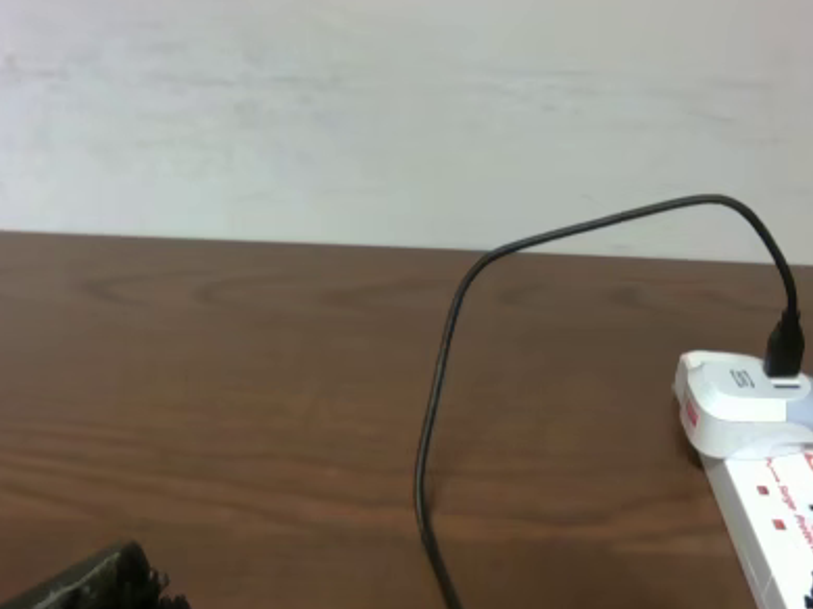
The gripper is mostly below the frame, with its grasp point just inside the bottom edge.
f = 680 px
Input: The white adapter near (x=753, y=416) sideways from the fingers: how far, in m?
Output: right: 0.131
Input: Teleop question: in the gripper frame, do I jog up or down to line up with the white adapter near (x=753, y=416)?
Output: down
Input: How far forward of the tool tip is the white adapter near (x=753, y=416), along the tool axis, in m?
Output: 0.215
